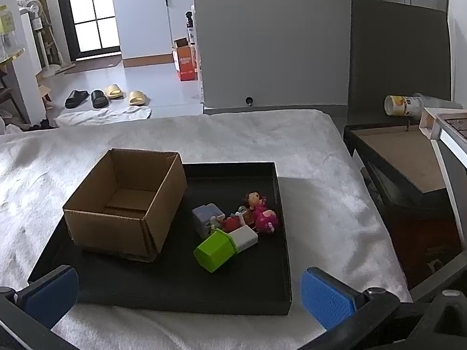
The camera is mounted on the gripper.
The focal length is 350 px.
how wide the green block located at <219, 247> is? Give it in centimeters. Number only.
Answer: 6.1
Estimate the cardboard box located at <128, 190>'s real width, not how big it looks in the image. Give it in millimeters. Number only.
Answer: 182
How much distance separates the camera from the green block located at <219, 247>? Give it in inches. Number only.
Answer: 20.4
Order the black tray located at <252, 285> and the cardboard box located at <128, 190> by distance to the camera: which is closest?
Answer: black tray
